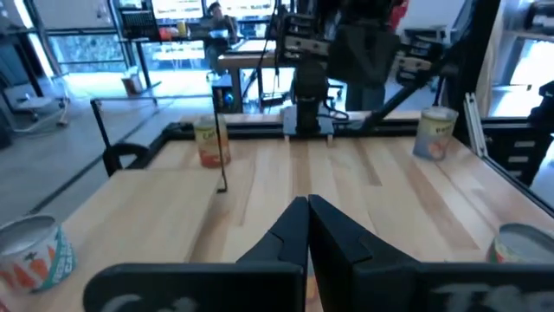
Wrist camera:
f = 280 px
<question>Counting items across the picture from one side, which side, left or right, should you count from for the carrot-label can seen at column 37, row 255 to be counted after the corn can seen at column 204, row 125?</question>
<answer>Right.</answer>
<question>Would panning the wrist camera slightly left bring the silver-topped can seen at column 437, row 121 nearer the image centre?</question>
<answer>No.</answer>
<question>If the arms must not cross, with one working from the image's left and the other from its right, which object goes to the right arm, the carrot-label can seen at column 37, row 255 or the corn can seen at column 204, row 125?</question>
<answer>The corn can.</answer>
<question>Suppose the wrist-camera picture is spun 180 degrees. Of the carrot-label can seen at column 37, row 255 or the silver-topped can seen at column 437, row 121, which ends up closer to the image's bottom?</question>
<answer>The silver-topped can.</answer>
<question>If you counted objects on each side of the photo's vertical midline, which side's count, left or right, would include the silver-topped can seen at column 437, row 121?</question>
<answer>Right.</answer>
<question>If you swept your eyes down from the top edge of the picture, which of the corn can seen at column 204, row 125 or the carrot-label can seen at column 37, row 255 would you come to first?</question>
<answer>The corn can.</answer>
